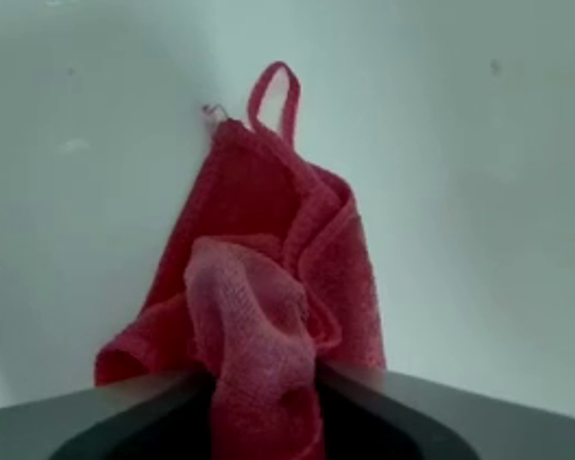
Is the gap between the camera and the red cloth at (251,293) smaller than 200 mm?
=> Yep.
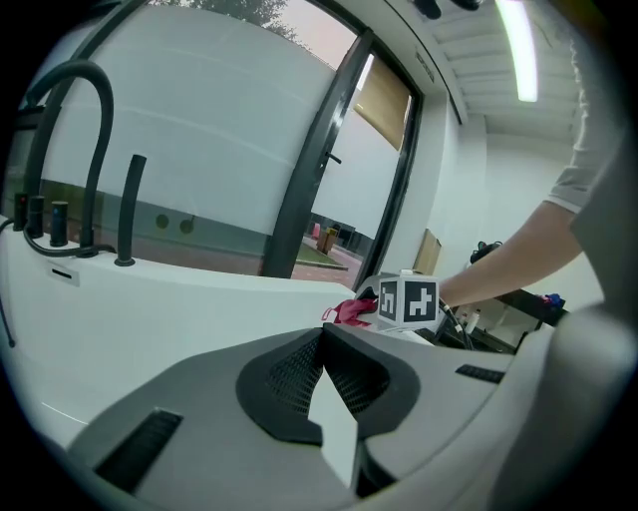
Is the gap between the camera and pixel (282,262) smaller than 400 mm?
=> Nope.
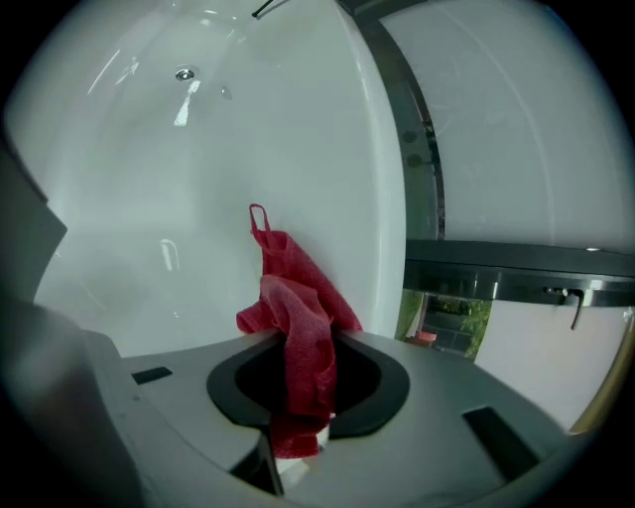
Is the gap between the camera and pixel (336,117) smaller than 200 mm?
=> Yep.
